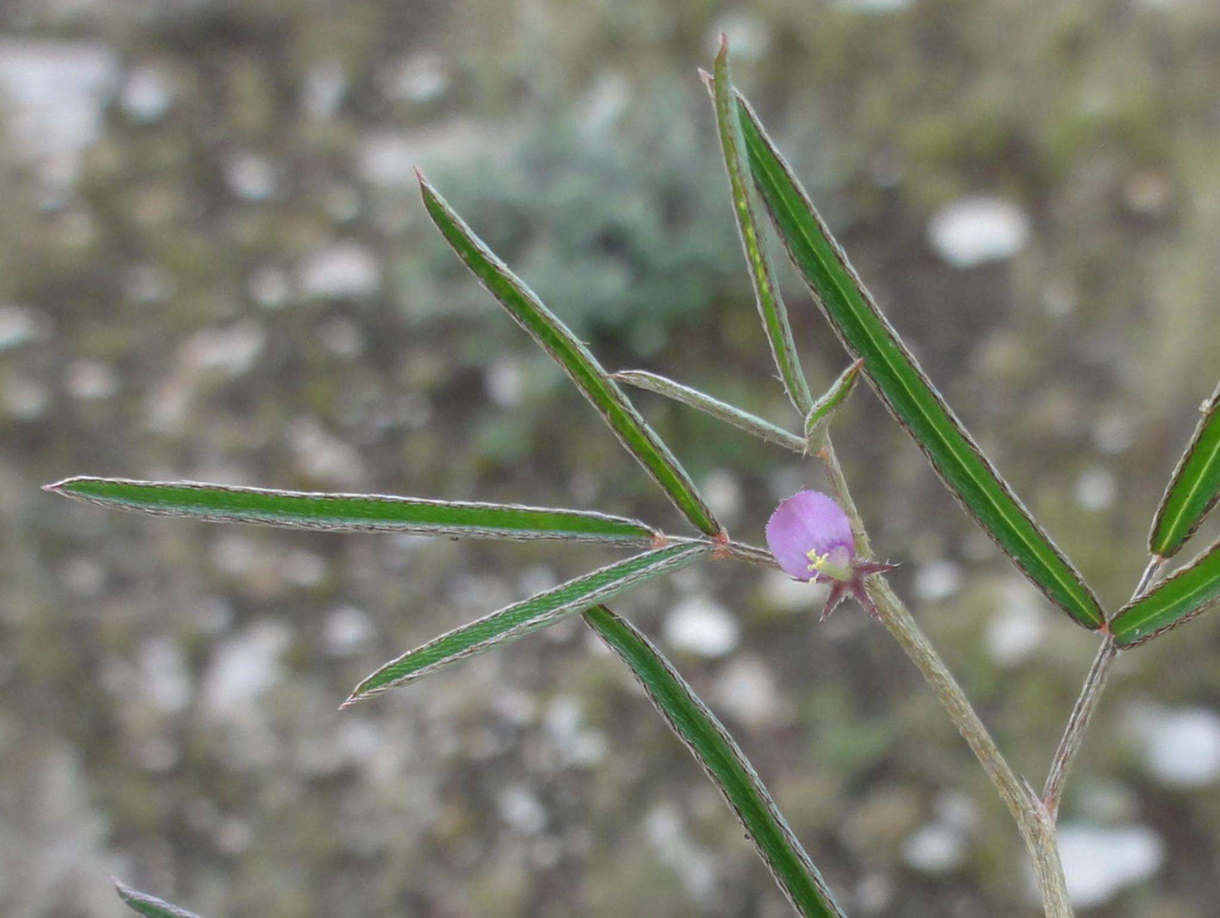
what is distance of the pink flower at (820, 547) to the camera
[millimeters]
82 mm or so.
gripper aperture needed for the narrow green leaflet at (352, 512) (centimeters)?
It measures about 0.2 cm.
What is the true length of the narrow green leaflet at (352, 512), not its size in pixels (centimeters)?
It measures roughly 3.2 cm.
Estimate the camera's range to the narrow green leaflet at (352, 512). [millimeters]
I'd estimate 86 mm.
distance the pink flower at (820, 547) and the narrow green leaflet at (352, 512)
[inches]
My estimate is 1.0 in.
